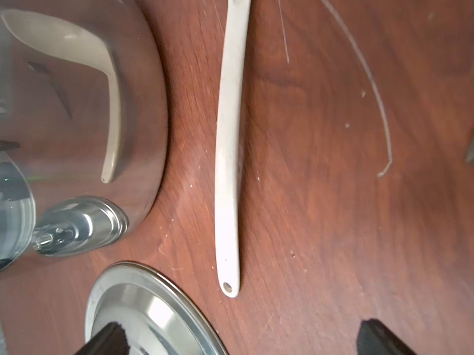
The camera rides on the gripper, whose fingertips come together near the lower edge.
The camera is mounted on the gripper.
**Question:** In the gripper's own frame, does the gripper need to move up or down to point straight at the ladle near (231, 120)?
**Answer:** Up.

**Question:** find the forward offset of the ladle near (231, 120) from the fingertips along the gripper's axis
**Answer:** 0.105 m.

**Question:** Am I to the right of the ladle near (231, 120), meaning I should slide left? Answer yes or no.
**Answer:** Yes.

